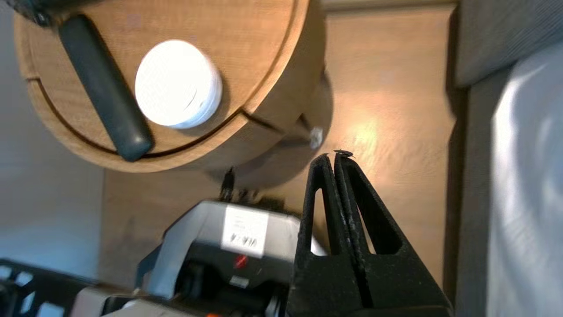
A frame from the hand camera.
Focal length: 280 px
distance from camera to the puck at x=178, y=82 (inches):
10.7
the puck at x=178, y=82 distance from pixel x=149, y=239 (inches):
34.4
camera range to pixel x=112, y=224 (inches):
40.6
straight-line distance pixel x=419, y=59 to pixel x=260, y=35 (inches):
26.9
